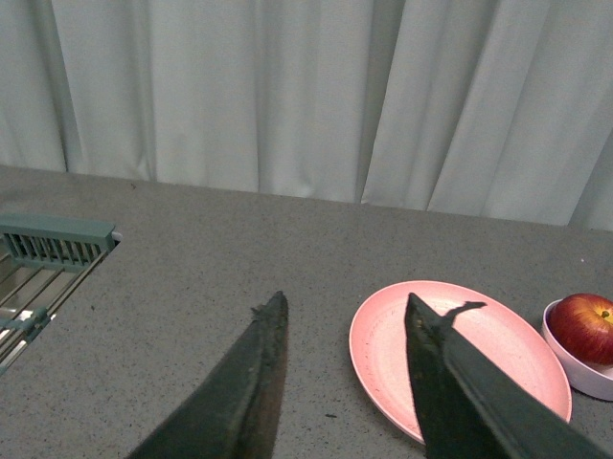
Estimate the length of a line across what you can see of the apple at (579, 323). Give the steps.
True size ~ 7.3 cm
Edges: (579, 294), (579, 360)
Size in the image = 360 - 294 = 66 px
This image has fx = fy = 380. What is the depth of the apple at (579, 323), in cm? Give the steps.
Distance = focal length * true size / size in the image = 380 * 7.3 / 66 = 42.0 cm
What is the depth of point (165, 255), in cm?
57.5
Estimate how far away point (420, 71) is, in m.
0.586
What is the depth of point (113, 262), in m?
0.557
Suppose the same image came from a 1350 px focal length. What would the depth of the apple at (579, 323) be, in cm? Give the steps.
Distance = focal length * true size / size in the image = 1350 * 7.3 / 66 = 149.3 cm
